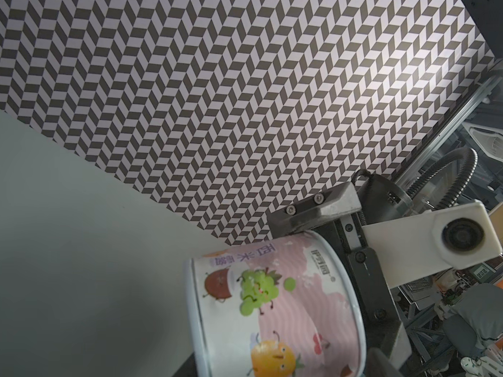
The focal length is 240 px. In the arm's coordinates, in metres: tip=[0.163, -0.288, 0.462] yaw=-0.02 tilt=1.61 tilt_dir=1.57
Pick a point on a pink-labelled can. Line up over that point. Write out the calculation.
Pink-labelled can: pixel (276, 318)
Where the gripper would land: (280, 360)
Error right in the picture ≈ -0.011 m
Error up in the picture ≈ 0.002 m
Picture right, in the arm's axes = (cos(yaw), sin(yaw)) = (cos(-0.02), sin(-0.02)) = (1.000, -0.020)
Picture up, in the arm's axes = (-sin(yaw), cos(yaw)) = (0.020, 1.000)
Move = error right · picture right + error up · picture up = -0.011 · (1.000, -0.020) + 0.002 · (0.020, 1.000) = (-0.011, 0.002) m
Goal = tip + move = (0.163, -0.288) + (-0.011, 0.002) = (0.152, -0.286) m
Length of the move = √((-0.011)² + 0.002²) = 0.011 m
Lined up before the move (within 0.02 m)? 0.011 < 0.02, so yes
